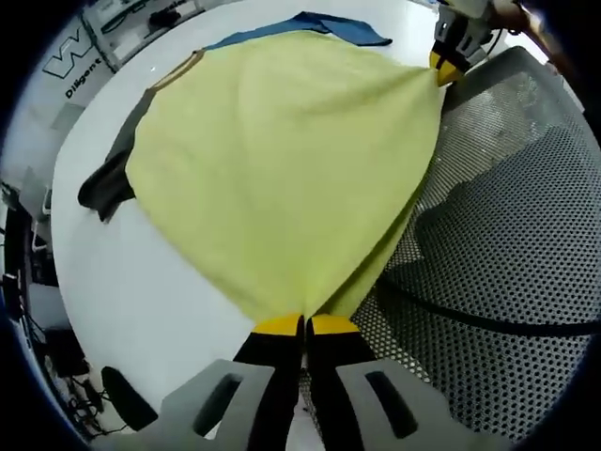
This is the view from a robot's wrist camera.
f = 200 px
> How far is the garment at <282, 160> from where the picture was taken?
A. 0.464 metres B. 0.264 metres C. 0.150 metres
C.
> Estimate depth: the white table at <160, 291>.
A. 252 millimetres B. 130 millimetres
B.
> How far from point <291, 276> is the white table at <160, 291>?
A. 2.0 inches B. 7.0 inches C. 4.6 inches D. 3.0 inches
C.
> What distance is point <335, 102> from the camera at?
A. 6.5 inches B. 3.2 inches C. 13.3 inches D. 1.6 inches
A.
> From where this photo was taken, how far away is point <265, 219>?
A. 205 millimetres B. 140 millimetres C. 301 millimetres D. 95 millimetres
B.
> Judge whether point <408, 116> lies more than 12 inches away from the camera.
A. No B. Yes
A.
